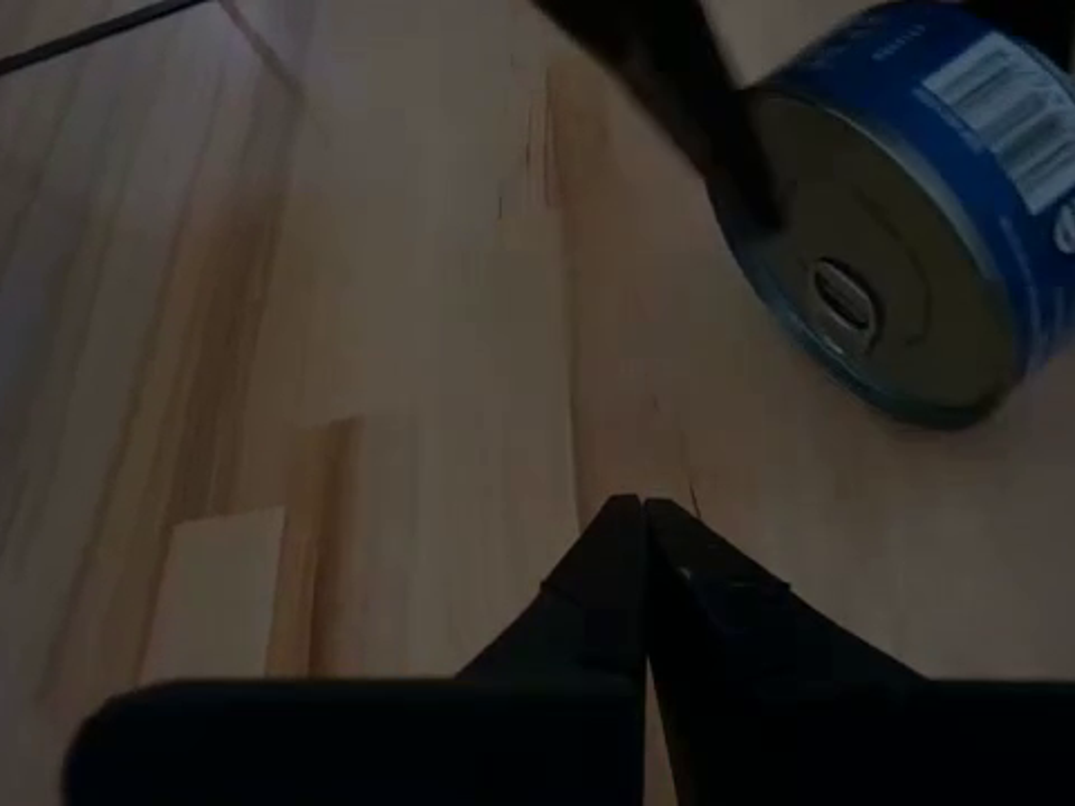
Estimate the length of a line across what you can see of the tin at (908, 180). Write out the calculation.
Real span ≈ 7.3 cm
Edges: (801, 54), (1055, 352)
Span in the image = √((1055 - 801)² + (352 - 54)²) = 392 px
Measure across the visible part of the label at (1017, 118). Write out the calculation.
Real span ≈ 1.6 cm
Edges: (984, 147), (1058, 85)
Span in the image = √((1058 - 984)² + (147 - 85)²) = 97 px
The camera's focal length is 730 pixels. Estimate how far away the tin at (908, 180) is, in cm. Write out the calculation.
Depth = focal length · real span / span in the image = 730 · 7.3 / 392 = 13.6 cm
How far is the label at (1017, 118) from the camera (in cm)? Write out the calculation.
Depth = focal length · real span / span in the image = 730 · 1.6 / 97 = 12.0 cm
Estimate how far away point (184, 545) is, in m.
0.224
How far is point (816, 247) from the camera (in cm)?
15.6
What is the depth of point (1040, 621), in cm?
15.4
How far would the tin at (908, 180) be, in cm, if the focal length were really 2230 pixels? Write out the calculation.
Depth = focal length · real span / span in the image = 2230 · 7.3 / 392 = 41.5 cm
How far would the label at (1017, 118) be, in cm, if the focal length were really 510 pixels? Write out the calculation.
Depth = focal length · real span / span in the image = 510 · 1.6 / 97 = 8.4 cm
